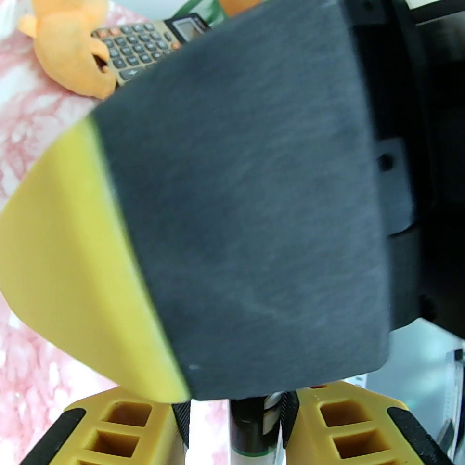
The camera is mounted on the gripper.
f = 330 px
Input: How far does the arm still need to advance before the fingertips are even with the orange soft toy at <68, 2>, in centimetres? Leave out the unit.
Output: 29.9
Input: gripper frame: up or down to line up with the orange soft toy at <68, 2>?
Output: up
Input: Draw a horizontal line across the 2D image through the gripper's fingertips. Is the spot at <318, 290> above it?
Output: yes
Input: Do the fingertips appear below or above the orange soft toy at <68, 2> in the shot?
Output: below
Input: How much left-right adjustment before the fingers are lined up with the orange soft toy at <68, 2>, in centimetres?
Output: 17.4 left
